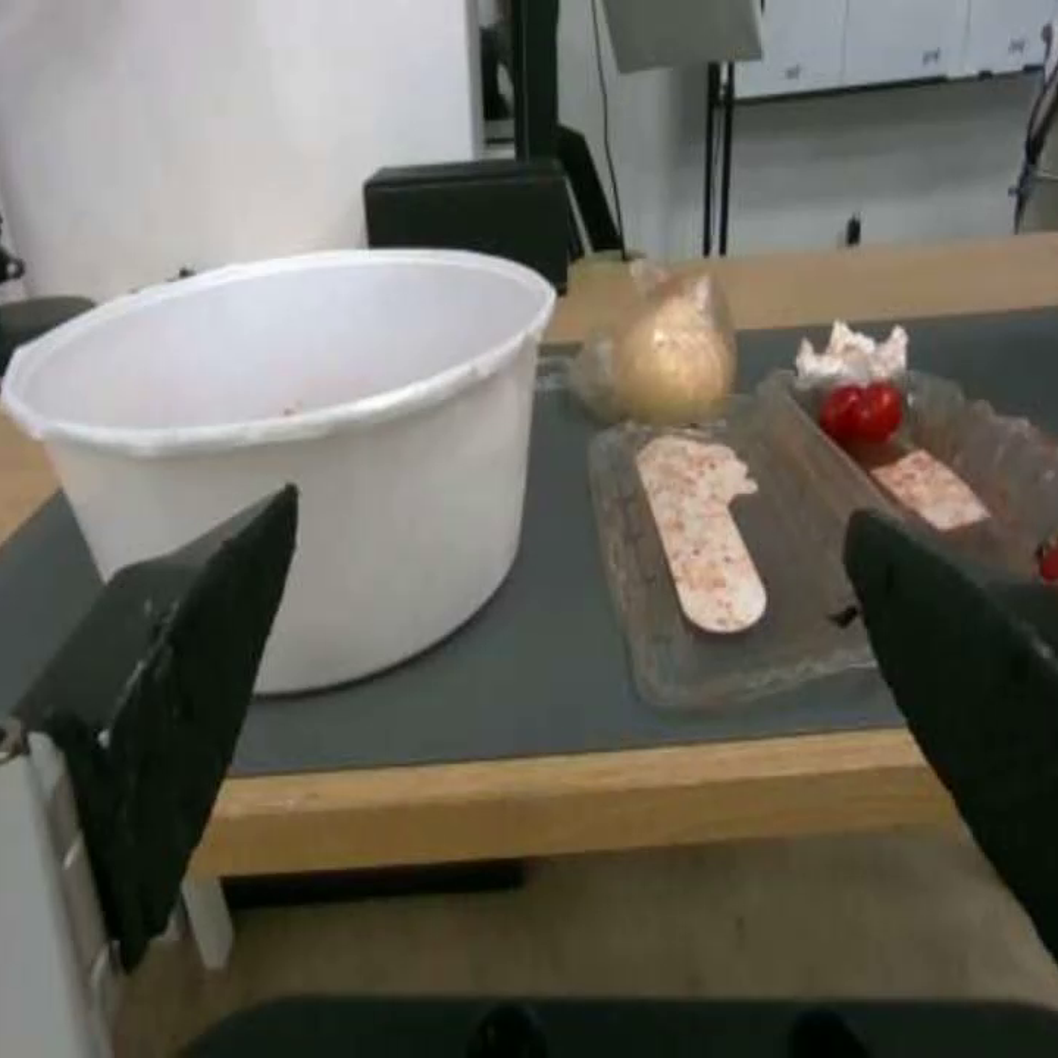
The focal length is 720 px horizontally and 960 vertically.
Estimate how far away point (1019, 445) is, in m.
0.334
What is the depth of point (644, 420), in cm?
45.3
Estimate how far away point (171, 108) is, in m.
0.788
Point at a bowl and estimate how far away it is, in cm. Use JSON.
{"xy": [294, 440], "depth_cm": 23.3}
